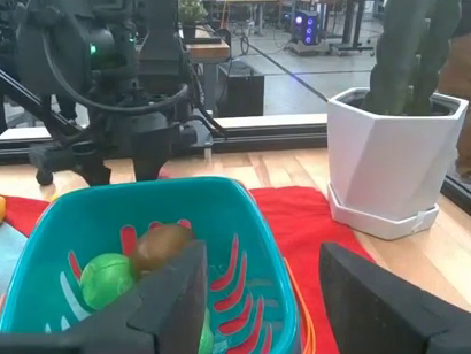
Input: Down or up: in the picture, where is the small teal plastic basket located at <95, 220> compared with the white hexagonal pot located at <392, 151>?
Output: Down
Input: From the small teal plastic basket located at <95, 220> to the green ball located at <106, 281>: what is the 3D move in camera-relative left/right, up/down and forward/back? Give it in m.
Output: 0.022 m to the right, 0.048 m down, 0.040 m back
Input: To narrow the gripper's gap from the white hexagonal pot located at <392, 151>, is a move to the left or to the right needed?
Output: Right
